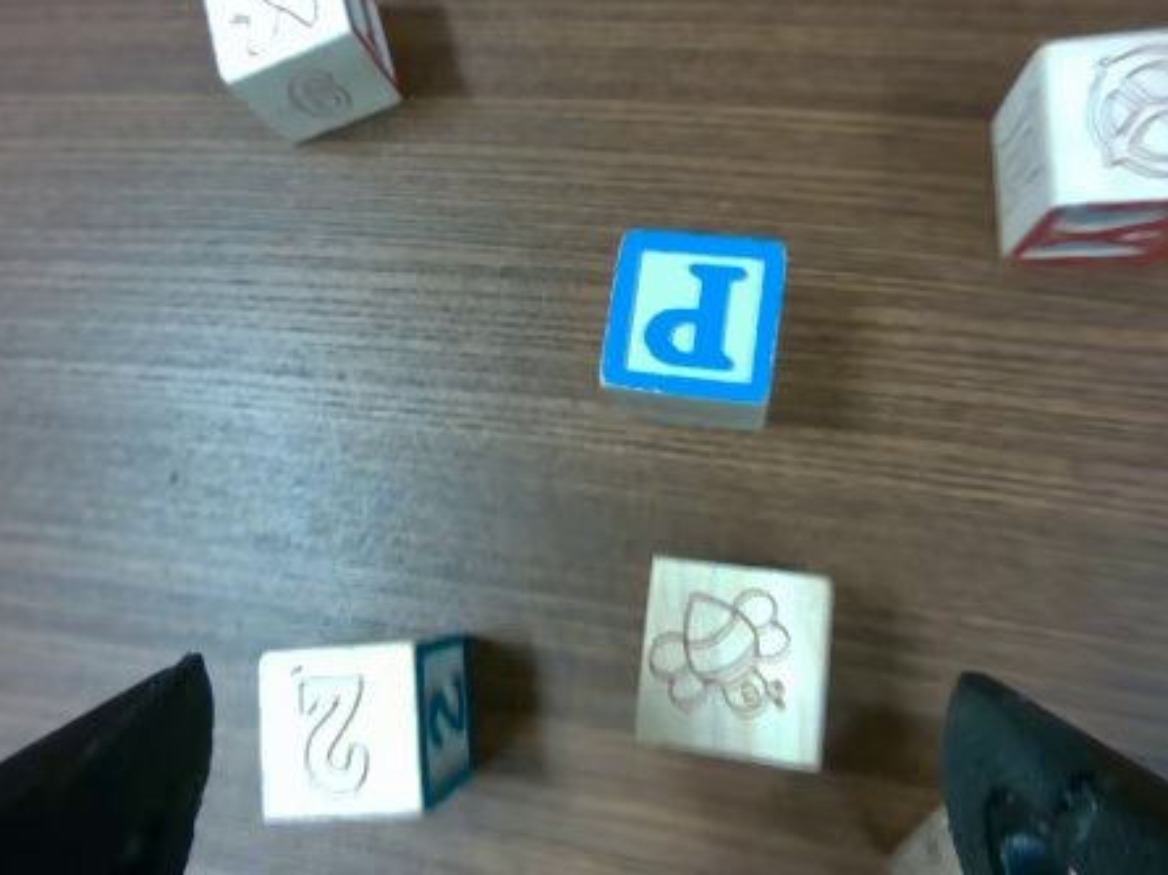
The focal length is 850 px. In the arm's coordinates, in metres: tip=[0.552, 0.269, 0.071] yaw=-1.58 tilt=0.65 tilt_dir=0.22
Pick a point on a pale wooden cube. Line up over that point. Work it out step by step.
Pale wooden cube: at (731, 692)
Where the gripper would land: (625, 668)
Gap right in the image ~ 0.017 m
Gap up in the image ~ -0.003 m
Image right, in the arm's axes = (cos(yaw), sin(yaw)) = (cos(-1.58), sin(-1.58)) = (-0.009, -1.000)
Image up, in the arm's axes = (-sin(yaw), cos(yaw)) = (1.000, -0.009)
Move = gap right * image right + gap up * image up = 0.017 * (-0.009, -1.000) + (-0.003) * (1.000, -0.009) = (-0.003, -0.017) m
New position = tip + move = (0.552, 0.269) + (-0.003, -0.017) = (0.549, 0.252) m
Distance to move = sqrt((-0.003)**2 + (-0.017)**2) = 0.017 m
Lined up before moving (within 0.02 m)? 0.017 < 0.02, so yes
